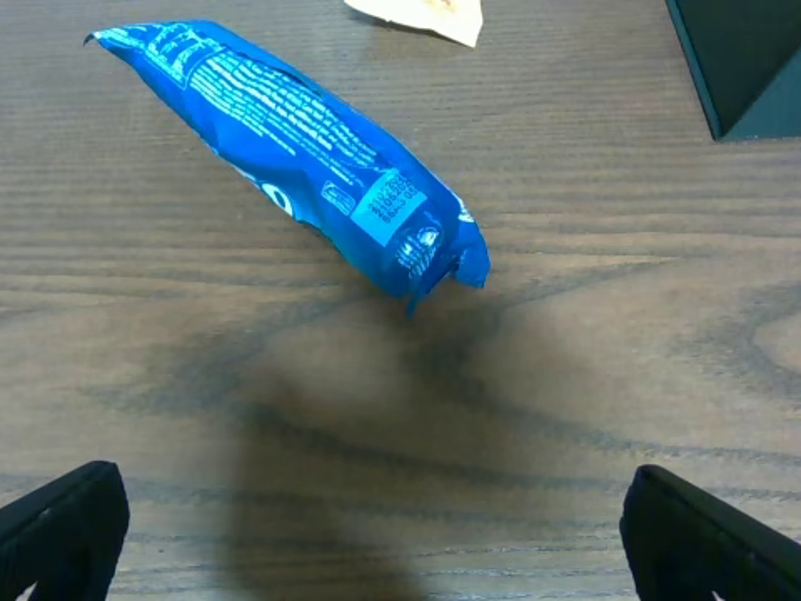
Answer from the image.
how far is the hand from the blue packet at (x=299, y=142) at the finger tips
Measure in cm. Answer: approximately 13.6 cm
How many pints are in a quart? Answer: Two pints
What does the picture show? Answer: A shiny printed wrapper lies on a wood-grain surface between two dark gripper fingers, with a pale scrap and a dark green object at the top edge.
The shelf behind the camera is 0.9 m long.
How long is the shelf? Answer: 0.9 m
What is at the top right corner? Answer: It is part of a dark green object with straight edges.
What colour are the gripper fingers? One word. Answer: Black
